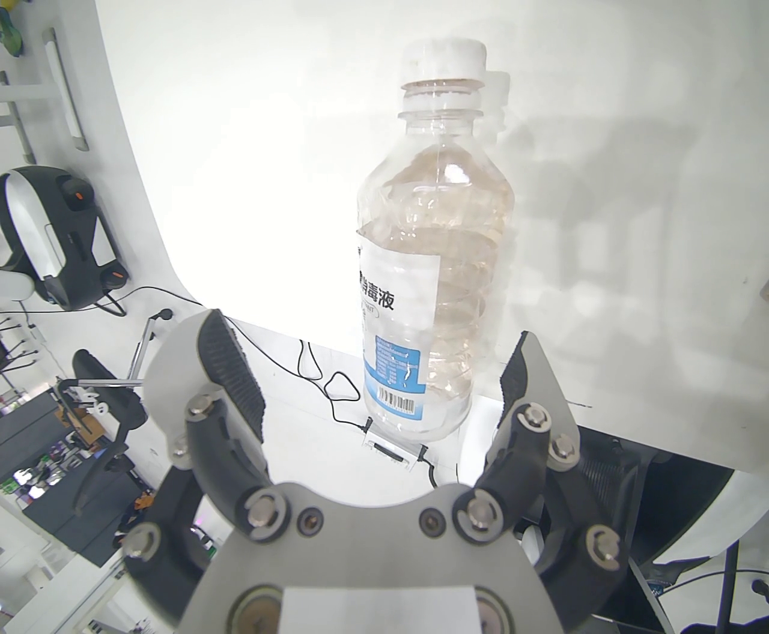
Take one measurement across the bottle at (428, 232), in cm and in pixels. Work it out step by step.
Physical span: about 15.8 cm
Endpoints: (387, 428), (469, 39)
Span in the image = sqrt((469 - 387)^2 + (428 - 39)^2) = 398 px
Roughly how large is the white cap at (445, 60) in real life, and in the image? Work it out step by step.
Physical span: about 2.6 cm
Endpoints: (401, 63), (485, 58)
Span in the image = sqrt((485 - 401)^2 + (63 - 58)^2) = 84 px
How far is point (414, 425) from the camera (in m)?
0.142
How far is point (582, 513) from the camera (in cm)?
6.7
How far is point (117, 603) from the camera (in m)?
4.002
